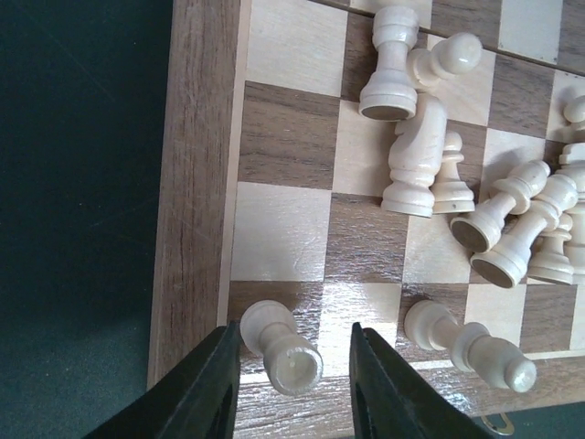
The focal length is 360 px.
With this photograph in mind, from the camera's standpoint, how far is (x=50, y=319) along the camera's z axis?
0.116 metres

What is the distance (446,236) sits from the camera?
0.432ft

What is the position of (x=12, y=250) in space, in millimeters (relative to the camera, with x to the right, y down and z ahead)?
(-88, 9, 111)

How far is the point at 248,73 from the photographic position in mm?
104

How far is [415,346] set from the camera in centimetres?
13.2

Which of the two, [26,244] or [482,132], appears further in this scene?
[482,132]

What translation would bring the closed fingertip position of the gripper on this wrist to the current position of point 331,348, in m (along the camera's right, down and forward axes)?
(0.012, 0.010, 0.025)

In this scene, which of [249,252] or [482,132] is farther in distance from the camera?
[482,132]

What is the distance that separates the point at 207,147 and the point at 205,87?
0.055 ft

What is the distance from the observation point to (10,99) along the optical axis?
0.355 ft

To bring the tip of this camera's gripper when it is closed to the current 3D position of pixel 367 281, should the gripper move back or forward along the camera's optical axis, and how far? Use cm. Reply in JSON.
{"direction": "forward", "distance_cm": 2.8}

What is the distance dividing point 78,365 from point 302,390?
8.3cm

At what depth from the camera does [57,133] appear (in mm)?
113

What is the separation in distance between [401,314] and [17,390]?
0.131 m

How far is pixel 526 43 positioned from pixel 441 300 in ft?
0.339

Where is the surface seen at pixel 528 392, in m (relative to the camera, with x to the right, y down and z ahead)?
(0.101, 0.074, 0.153)

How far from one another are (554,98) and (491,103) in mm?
33

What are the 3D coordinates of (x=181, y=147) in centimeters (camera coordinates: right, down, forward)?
(-3.1, -2.1, 10.0)

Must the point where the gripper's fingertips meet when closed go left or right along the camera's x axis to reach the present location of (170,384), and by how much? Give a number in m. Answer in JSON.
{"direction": "left", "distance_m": 0.022}

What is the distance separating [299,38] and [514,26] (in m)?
0.087

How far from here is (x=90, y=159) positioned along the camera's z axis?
116 mm

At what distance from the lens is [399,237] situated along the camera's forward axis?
12.6 centimetres

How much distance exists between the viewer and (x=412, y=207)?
11.0 centimetres

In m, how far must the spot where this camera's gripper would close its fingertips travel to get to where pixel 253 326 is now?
0.015

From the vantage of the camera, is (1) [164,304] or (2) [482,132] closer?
(1) [164,304]
